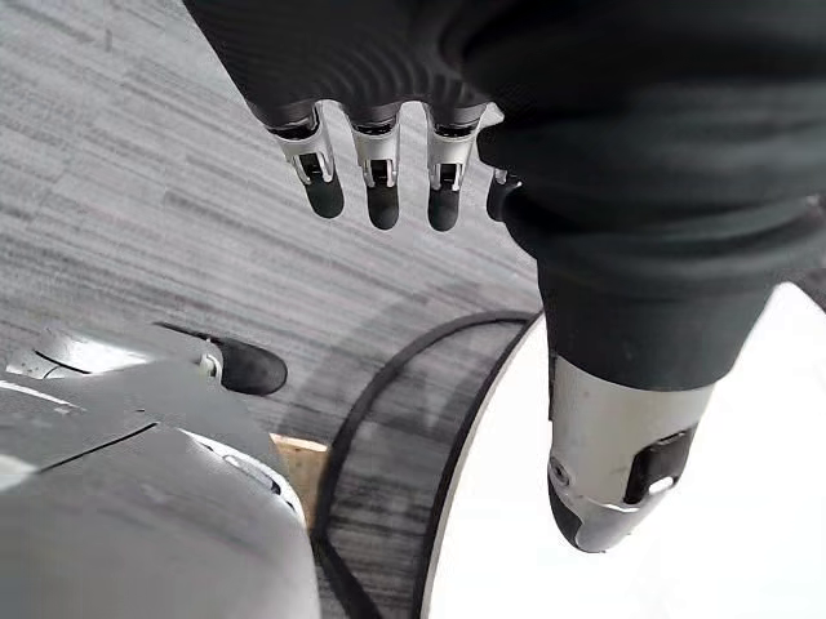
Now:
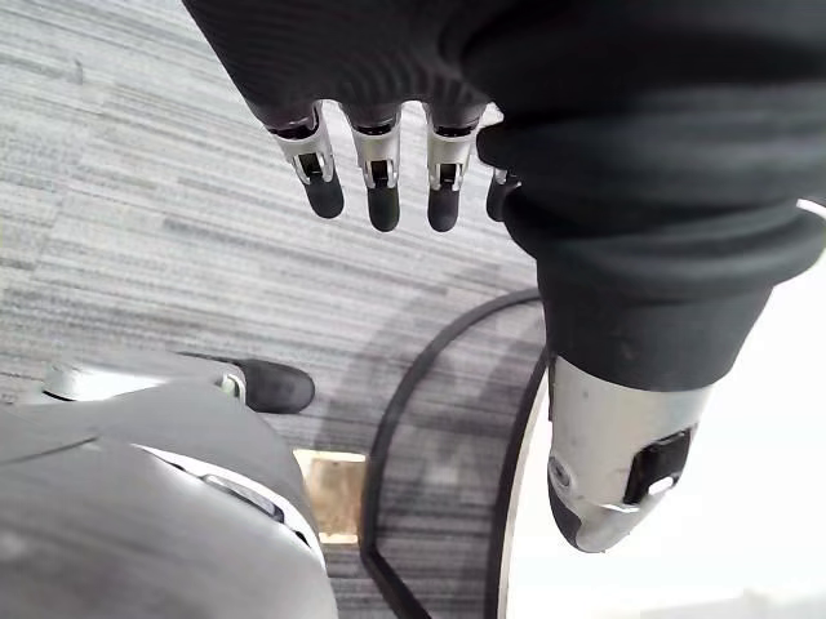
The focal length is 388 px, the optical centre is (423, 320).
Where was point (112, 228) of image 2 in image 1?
[115, 193]
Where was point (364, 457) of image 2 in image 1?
[326, 447]
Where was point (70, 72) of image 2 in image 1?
[99, 39]
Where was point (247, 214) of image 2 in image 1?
[247, 200]
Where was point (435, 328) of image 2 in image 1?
[411, 334]
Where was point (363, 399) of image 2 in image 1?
[332, 391]
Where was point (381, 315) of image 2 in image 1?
[361, 314]
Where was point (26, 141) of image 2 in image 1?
[44, 97]
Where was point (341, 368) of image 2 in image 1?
[315, 359]
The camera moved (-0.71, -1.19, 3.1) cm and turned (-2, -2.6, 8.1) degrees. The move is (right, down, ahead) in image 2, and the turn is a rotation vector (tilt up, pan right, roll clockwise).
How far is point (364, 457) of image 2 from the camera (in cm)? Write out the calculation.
Match in image 1: (326, 447)
Lens distortion: small
Corrected for the turn = (326, 447) rotated by (2, 2.6, -8.1) degrees = (363, 442)
Shift in y = 442 - 457 = -15 px
Pixels from centre = 442 - 320 = 122 px
Depth = (focal length × move down - pixels from centre × move ahead) / shift = (388 × (-1.19) - 122 × 3.1) / (-15) = (-461.72 - 378.2) / (-15) = -839.92 / (-15) = 56.0 cm
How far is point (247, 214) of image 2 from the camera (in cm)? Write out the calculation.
Match in image 1: (247, 200)
Lens distortion: small
Corrected for the turn = (247, 200) rotated by (2, 2.6, -8.1) degrees = (250, 212)
Shift in x = 250 - 247 = 3 px, too small to triangulate
Depth by eye ≈ 58.2 cm
